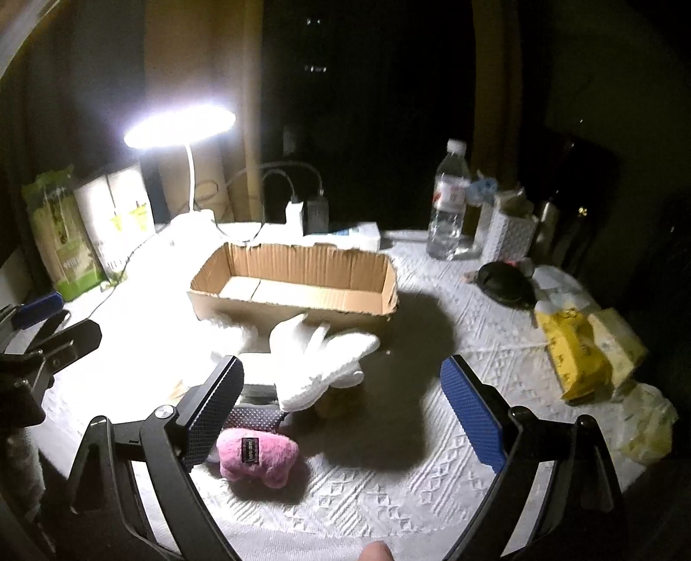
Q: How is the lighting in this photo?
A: It is uneven, with a bright glare on the left and deep shadow in the background and on the right.
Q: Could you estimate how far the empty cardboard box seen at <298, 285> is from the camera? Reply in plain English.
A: Somewhere near 15.8 inches.
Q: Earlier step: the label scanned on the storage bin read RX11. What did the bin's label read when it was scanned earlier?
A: It read RX11.
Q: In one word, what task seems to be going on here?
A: Packing
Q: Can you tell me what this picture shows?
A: A gripper with blue-padded jaws reaches over a table with a white textured cloth, where soft items lie in front of an open cardboard box, with a lamp, a bottle and packages around them.
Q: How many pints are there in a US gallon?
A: Eight pints
